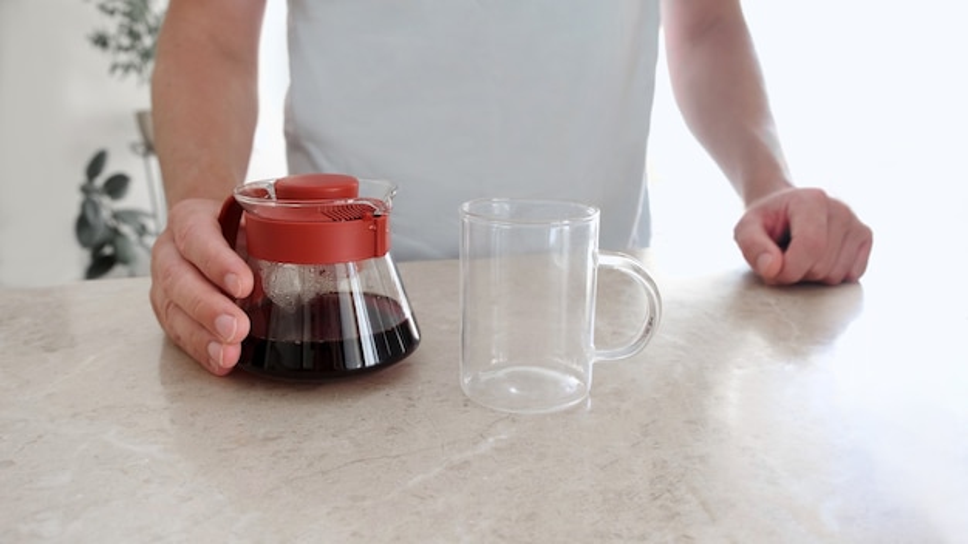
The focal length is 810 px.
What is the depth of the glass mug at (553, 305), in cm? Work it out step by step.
Edges: (560, 201), (560, 411)
Real size ~ 15.7 cm
Size in pixels = 411 - 201 = 210 px
Depth = focal length * real size / size in pixels = 810 * 15.7 / 210 = 60.6 cm
